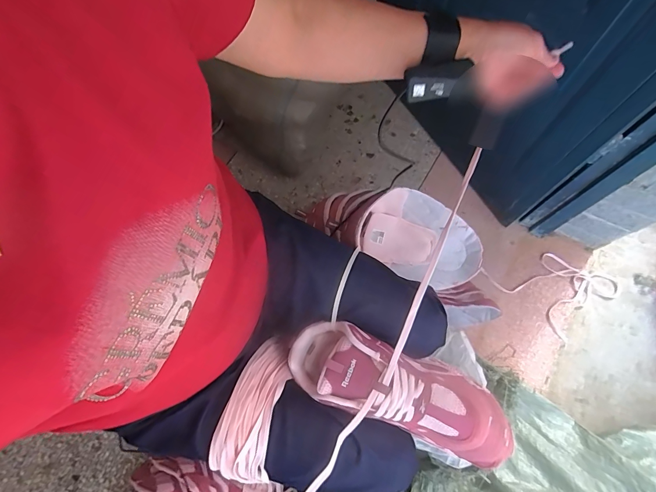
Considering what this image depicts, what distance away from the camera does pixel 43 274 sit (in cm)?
17.2

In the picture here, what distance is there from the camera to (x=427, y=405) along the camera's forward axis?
424mm

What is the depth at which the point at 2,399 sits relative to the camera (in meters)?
0.17

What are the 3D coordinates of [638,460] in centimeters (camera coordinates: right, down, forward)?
(66.3, 45.8, 75.2)

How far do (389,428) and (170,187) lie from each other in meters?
0.41

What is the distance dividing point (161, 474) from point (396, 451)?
538 mm

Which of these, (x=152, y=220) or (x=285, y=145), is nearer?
(x=152, y=220)

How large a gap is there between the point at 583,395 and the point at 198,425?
0.95 meters

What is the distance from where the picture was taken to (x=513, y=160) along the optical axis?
76.3cm

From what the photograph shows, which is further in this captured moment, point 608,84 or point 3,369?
point 608,84

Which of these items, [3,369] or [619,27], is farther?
[619,27]

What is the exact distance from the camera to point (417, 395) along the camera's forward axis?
1.403ft

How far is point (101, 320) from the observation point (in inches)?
7.62

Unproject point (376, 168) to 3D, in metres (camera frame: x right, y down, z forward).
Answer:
(0.144, -0.229, 1.050)

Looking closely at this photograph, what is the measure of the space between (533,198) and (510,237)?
0.20 metres

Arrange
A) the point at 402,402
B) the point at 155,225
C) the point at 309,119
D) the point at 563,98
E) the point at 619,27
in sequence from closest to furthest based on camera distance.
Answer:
the point at 155,225
the point at 402,402
the point at 619,27
the point at 563,98
the point at 309,119

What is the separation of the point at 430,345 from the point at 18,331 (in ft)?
1.47

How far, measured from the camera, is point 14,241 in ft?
0.54

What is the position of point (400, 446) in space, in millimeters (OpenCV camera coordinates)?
(94, 258, 453)

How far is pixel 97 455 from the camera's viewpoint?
82.4 cm

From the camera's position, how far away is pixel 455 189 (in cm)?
100.5

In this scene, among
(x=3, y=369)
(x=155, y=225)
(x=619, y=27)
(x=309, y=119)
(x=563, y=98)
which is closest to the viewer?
(x=3, y=369)

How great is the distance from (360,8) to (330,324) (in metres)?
0.37
